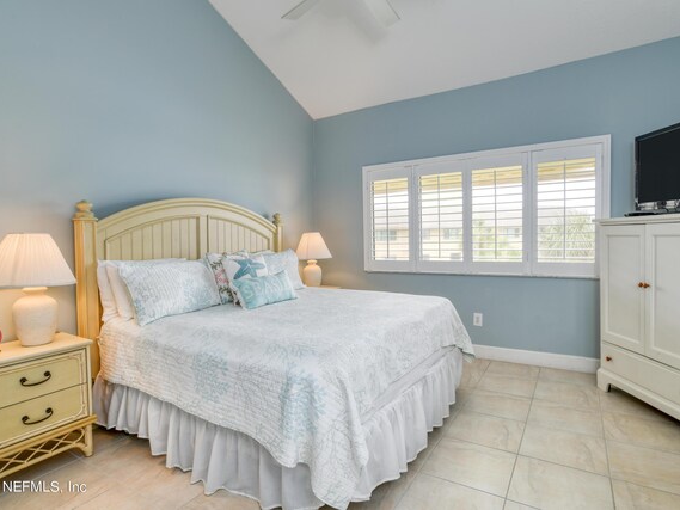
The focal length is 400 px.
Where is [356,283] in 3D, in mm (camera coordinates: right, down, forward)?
(185, 322, 4443)

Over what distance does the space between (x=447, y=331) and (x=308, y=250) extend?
1897 millimetres

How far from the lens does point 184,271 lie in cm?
257

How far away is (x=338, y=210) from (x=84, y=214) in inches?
104

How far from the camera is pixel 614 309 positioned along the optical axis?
2.86 m

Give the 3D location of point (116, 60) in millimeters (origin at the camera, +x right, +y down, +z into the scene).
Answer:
(-1525, -1328, 2691)

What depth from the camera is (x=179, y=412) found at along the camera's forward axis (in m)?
2.00

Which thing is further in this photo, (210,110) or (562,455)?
(210,110)

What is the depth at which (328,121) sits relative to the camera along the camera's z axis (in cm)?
459

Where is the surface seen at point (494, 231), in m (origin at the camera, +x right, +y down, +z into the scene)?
(1.40, -0.22, 3.62)

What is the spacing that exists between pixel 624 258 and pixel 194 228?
315 centimetres

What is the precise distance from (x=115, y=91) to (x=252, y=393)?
2311mm

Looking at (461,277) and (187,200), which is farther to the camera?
(461,277)

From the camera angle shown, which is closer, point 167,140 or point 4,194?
point 4,194

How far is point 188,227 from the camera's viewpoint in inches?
121

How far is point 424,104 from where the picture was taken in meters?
3.96

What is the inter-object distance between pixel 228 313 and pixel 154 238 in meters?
0.92

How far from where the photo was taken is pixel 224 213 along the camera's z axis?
3400 mm

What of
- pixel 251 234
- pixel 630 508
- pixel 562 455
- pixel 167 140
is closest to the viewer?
pixel 630 508

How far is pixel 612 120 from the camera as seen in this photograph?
314cm

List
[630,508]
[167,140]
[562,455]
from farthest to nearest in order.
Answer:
[167,140] → [562,455] → [630,508]

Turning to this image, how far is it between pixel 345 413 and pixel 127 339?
1418 mm

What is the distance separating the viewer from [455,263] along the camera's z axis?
3835 mm
